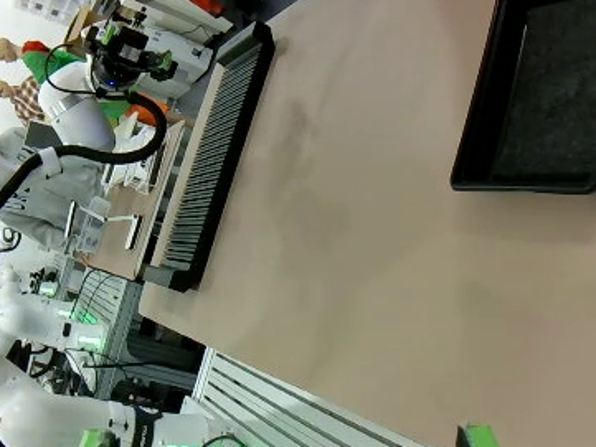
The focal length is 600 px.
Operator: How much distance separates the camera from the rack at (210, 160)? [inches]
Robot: approximately 41 in
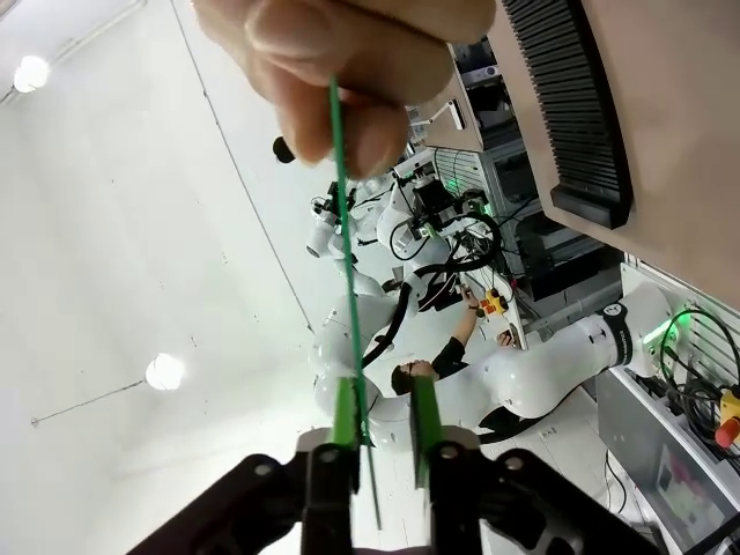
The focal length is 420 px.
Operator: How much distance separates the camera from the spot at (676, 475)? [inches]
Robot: approximately 27 in
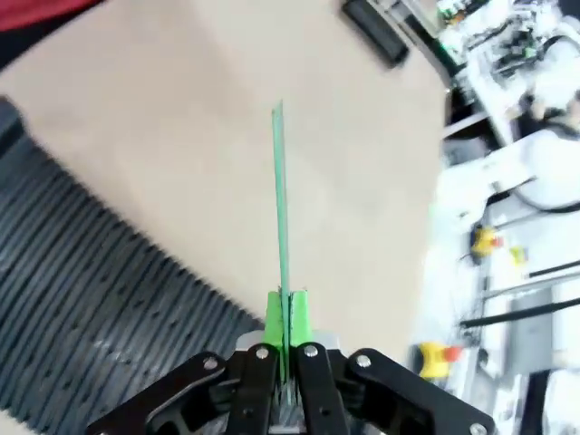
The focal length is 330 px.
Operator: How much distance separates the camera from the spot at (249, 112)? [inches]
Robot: approximately 14 in
